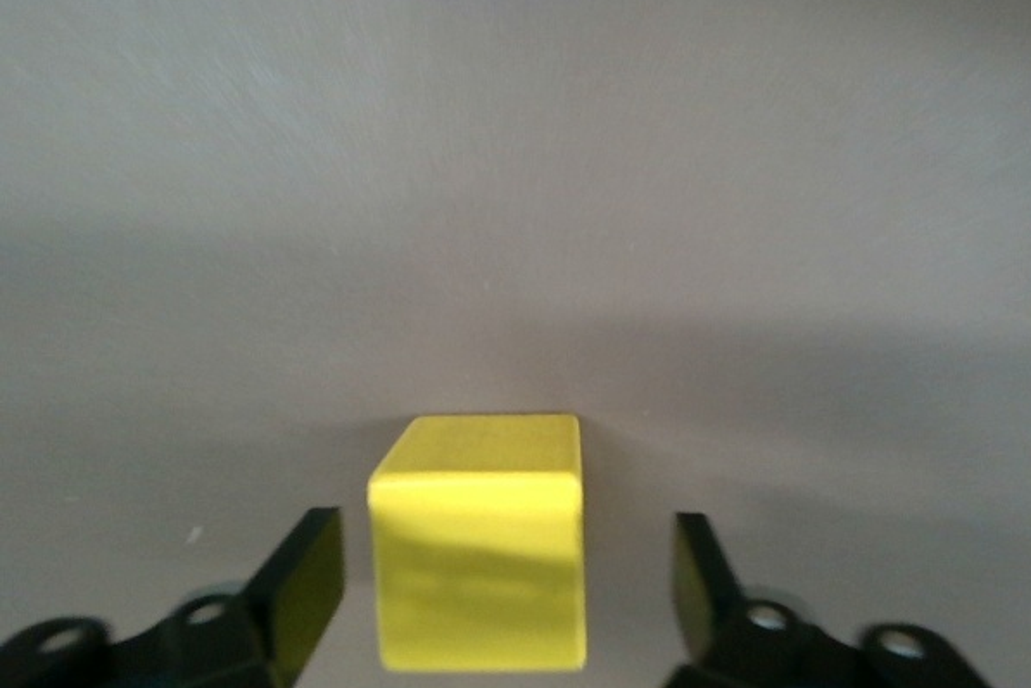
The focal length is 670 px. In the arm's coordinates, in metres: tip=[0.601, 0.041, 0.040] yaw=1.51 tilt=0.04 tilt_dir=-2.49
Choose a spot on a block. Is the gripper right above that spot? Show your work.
Block: at (480, 543)
Where the gripper would land: (513, 538)
Gap right in the image ≈ -0.007 m
Gap up in the image ≈ 0.002 m
Image right, in the arm's axes = (cos(yaw), sin(yaw)) = (cos(1.51), sin(1.51)) = (0.061, 0.998)
Image up, in the arm's axes = (-sin(yaw), cos(yaw)) = (-0.998, 0.061)
Move = gap right × image right + gap up × image up = -0.007 × (0.061, 0.998) + 0.002 × (-0.998, 0.061) = (-0.002, -0.007) m
Goal = tip + move = (0.601, 0.041) + (-0.002, -0.007) = (0.599, 0.034) m
Distance to move = √((-0.002)² + (-0.007)²) = 0.007 m
Lined up (within 0.02 m)? 0.007 < 0.02, so yes
